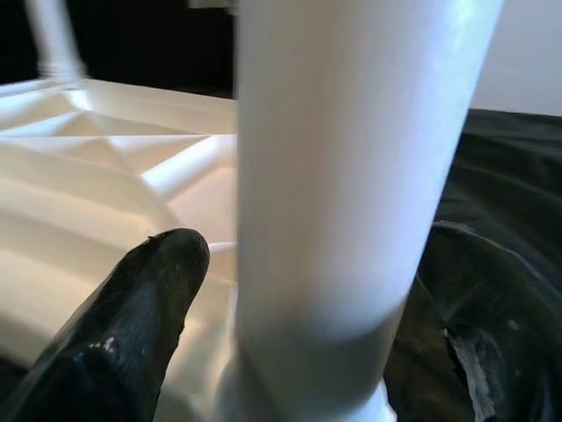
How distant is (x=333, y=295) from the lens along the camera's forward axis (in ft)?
0.215

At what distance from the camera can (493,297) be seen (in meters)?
0.067

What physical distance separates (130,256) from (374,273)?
0.167 feet

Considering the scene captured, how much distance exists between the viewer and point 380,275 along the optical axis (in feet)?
0.218

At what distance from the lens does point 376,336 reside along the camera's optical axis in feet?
0.246

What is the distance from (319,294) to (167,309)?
1.28 inches

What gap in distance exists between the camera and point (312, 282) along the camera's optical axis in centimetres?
6.5

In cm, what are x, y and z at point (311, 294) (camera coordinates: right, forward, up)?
(0.6, 6.6, -1.7)

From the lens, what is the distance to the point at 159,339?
0.071m

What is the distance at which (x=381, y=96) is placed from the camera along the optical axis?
53mm

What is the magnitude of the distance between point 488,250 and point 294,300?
0.041 metres

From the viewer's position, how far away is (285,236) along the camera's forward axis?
65mm

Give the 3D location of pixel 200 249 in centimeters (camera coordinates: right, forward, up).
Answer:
(-2.2, 9.6, -1.2)

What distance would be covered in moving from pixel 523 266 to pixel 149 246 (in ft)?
0.253

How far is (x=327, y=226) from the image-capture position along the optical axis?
0.199 feet

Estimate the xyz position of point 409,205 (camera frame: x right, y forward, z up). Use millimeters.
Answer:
(22, 62, 0)

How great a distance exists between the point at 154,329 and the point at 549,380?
0.068 m

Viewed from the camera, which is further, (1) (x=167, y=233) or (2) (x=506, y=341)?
(1) (x=167, y=233)

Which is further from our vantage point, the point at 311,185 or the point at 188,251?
the point at 188,251
